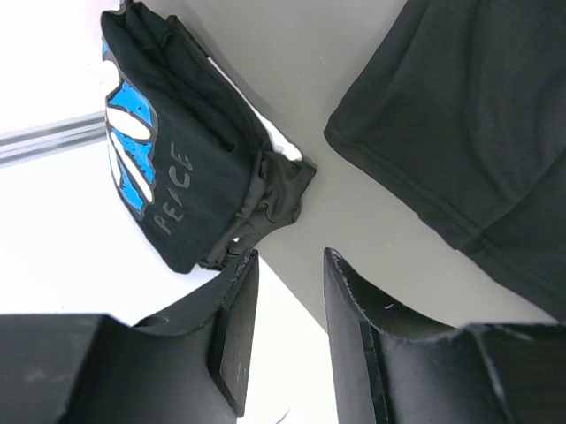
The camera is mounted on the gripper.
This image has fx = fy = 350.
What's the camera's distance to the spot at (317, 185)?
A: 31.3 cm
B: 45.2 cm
A

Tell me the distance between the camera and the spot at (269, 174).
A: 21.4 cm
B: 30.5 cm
B

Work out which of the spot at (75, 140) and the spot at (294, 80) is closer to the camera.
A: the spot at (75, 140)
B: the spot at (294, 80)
B

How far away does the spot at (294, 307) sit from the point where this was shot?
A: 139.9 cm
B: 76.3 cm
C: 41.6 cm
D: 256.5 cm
C

